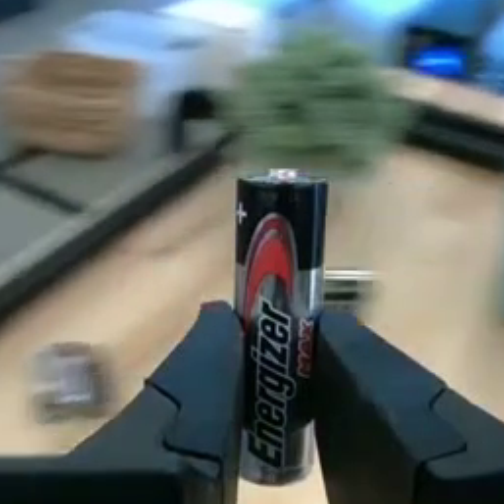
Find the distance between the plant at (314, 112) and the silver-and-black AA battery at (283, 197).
40.3 cm.
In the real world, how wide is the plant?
12.4 cm.
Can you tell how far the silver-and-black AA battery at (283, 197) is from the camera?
9.4 cm.
